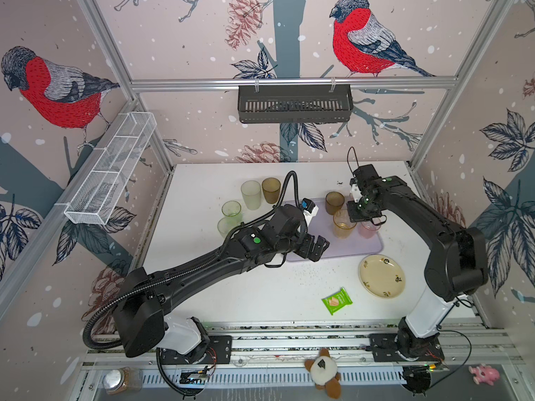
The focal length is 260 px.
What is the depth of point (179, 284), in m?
0.44
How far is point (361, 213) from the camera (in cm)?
79.6
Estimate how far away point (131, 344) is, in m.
0.41
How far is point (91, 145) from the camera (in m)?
0.78
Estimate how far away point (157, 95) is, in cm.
99.7
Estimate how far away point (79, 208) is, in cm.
67.7
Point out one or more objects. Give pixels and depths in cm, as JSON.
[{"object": "green snack packet", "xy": [340, 300], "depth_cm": 82.2}, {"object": "white wire mesh basket", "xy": [93, 203], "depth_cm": 70.5}, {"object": "aluminium base rail", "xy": [222, 338], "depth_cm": 76.0}]
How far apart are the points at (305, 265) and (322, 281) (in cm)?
7.8
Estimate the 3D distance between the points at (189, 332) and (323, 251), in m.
0.38
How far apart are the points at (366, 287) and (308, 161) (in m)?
0.63
